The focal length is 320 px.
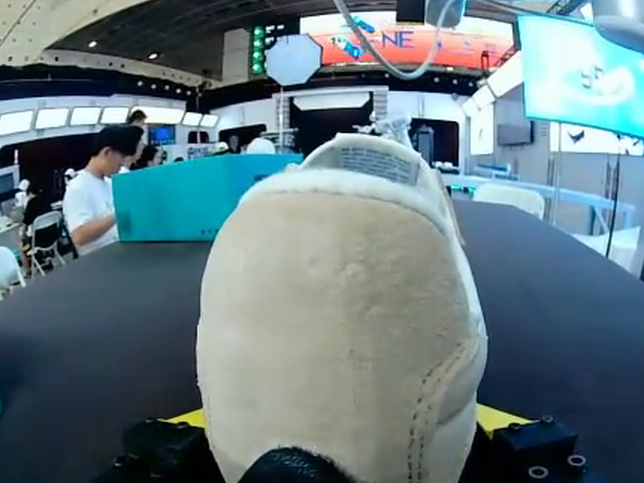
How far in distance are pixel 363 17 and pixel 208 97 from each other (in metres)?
4.147

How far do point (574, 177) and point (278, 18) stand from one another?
21.009 ft

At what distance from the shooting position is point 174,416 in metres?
0.141

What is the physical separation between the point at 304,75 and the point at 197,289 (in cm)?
537.2

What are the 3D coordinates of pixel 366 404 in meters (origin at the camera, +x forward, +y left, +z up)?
(0.057, -0.009, -0.032)

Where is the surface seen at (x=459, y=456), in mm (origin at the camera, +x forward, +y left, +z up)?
(59, -33, -52)

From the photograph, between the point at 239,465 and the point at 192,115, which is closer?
the point at 239,465

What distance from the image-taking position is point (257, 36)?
6141 millimetres

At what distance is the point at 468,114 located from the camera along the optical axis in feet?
20.561

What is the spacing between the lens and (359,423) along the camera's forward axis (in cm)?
5.6

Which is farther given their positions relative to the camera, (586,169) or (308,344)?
(586,169)

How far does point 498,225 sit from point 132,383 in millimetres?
678

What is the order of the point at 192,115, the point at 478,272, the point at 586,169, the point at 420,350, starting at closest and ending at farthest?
the point at 420,350 < the point at 478,272 < the point at 586,169 < the point at 192,115

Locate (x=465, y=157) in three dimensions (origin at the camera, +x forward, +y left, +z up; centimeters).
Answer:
(614.7, -301.1, 188.2)

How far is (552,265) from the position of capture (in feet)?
1.175

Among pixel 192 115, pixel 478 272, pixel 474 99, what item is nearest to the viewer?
pixel 478 272

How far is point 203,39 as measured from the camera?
6.128 metres

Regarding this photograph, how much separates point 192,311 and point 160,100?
8.598 m

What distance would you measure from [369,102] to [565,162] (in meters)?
4.548

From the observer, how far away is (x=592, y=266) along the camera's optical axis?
35.0cm

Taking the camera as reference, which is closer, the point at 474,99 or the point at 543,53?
the point at 543,53

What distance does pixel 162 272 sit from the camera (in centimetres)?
37.1

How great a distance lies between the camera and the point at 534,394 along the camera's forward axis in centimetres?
14.0
